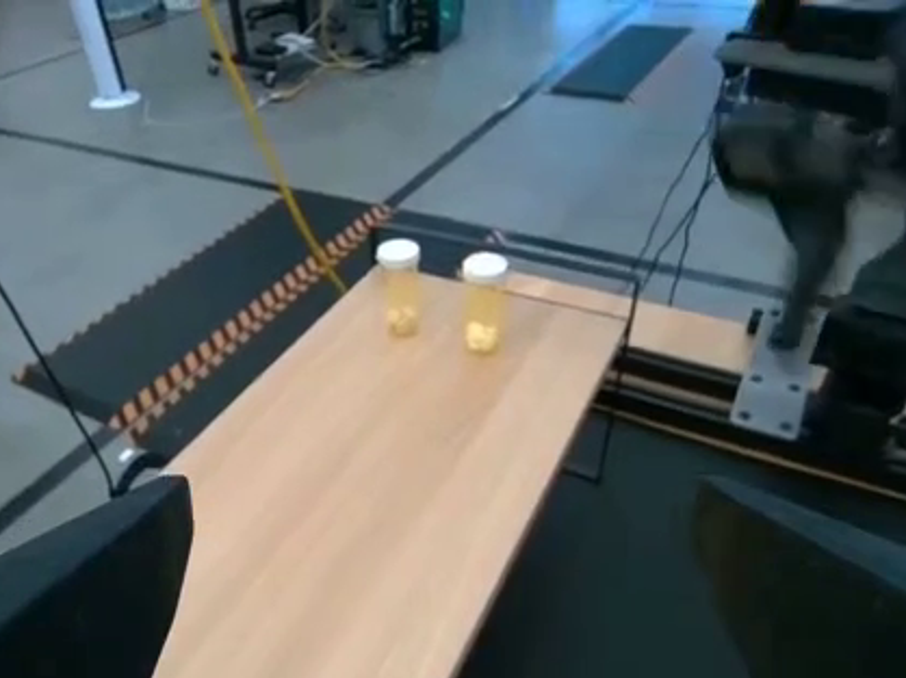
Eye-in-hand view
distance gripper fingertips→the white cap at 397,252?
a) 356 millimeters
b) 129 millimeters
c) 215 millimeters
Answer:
a)
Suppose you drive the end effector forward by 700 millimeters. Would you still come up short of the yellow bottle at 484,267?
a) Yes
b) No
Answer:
b)
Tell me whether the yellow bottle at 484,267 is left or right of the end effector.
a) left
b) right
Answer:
b)
